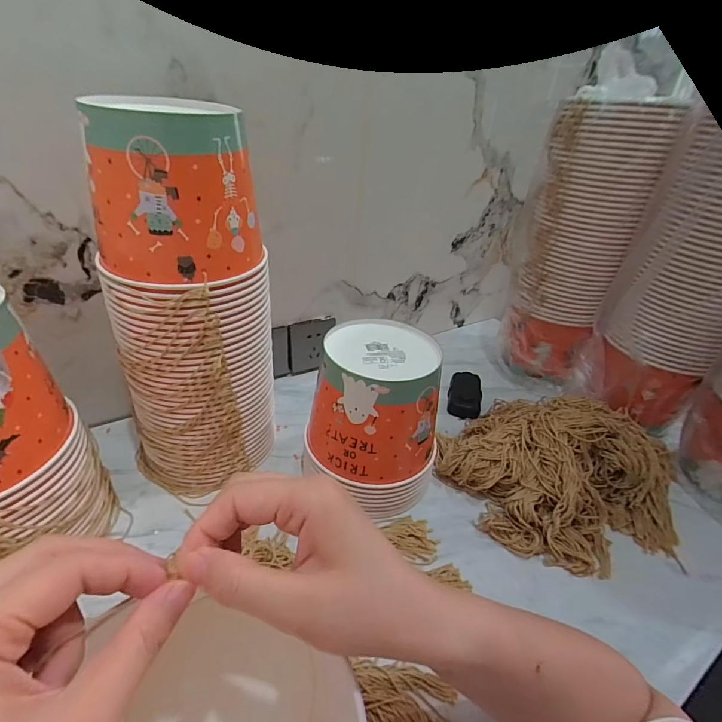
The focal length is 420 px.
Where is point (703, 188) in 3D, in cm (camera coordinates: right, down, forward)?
(39.9, -20.1, 48.7)

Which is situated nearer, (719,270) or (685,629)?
(685,629)

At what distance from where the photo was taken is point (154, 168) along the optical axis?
0.327m

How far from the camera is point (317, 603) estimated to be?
0.602 feet

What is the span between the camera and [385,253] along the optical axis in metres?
0.718

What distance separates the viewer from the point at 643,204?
1.888ft

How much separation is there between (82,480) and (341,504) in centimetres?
33.3

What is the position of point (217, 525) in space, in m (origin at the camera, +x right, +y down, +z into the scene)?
(-0.071, 0.082, 0.208)

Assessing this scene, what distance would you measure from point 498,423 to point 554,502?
4.93 inches

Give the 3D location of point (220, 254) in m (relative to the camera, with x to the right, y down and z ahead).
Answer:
(-0.127, -0.096, 0.377)

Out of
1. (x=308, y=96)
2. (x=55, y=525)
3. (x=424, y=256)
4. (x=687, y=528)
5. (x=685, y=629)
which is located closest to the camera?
(x=55, y=525)

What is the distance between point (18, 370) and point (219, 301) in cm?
16.6

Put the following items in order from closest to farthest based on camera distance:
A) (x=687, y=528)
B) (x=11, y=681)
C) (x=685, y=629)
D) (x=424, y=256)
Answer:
(x=11, y=681)
(x=685, y=629)
(x=687, y=528)
(x=424, y=256)

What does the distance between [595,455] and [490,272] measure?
1.583ft

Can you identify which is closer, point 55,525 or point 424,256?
point 55,525

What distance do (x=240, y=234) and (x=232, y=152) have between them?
0.224 ft

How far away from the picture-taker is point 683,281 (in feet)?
1.878

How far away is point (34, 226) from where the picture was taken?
438 mm

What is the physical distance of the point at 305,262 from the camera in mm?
635

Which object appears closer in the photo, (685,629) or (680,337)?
(685,629)

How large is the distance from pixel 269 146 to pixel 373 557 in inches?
19.86

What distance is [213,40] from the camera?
1.464 ft

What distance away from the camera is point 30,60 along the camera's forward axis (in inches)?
14.71
